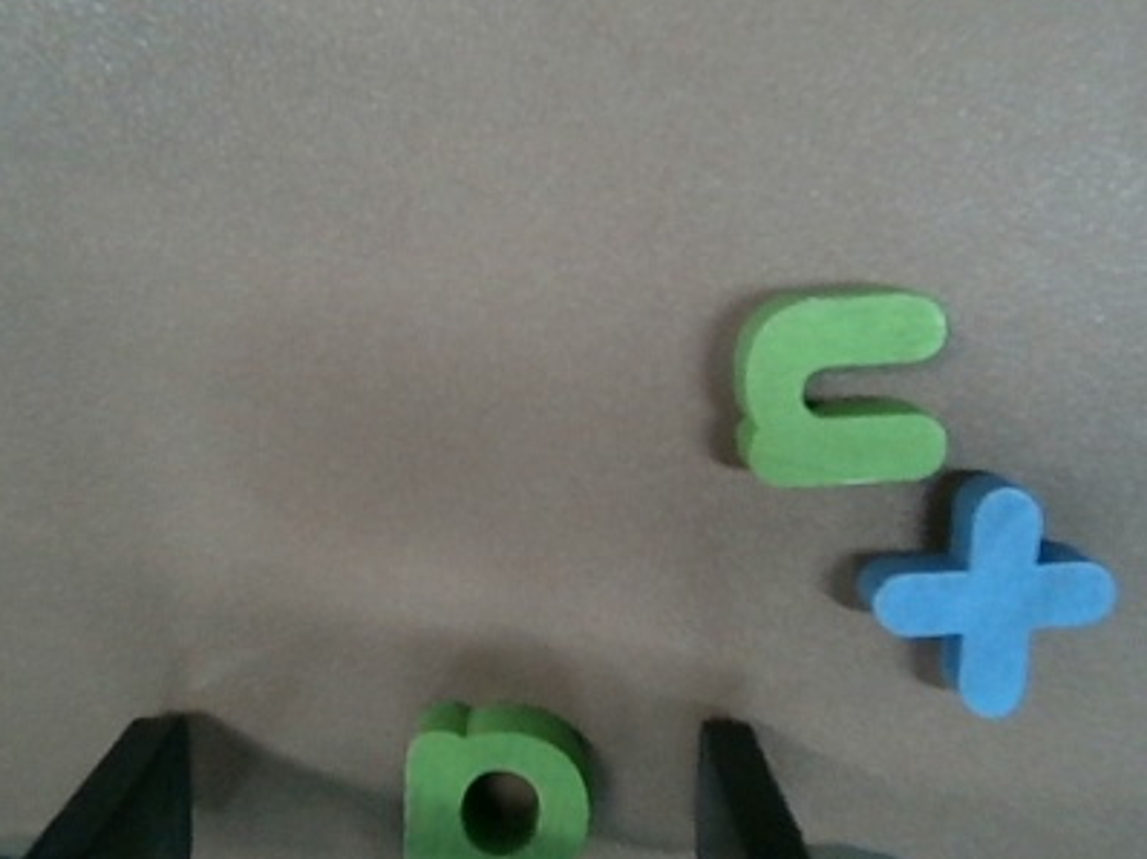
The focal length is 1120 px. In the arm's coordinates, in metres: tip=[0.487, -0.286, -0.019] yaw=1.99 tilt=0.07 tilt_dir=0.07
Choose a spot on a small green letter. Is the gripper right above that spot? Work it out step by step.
Small green letter: pixel (497, 834)
Spot straight below the gripper: (440, 806)
Offset right in the picture ~ 0.008 m
Offset up in the picture ~ 0.004 m
Picture right, in the arm's axes = (cos(yaw), sin(yaw)) = (cos(1.99), sin(1.99)) = (-0.407, 0.913)
Picture up, in the arm's axes = (-sin(yaw), cos(yaw)) = (-0.913, -0.407)
Move = offset right * picture right + offset up * picture up = 0.008 * (-0.407, 0.913) + 0.004 * (-0.913, -0.407) = (-0.007, 0.006) m
Target = tip + move = (0.487, -0.286) + (-0.007, 0.006) = (0.480, -0.280) m
Length of the move = sqrt((-0.007)**2 + 0.006**2) = 0.009 m
Lined up (within 0.02 m)? 0.009 < 0.02, so yes
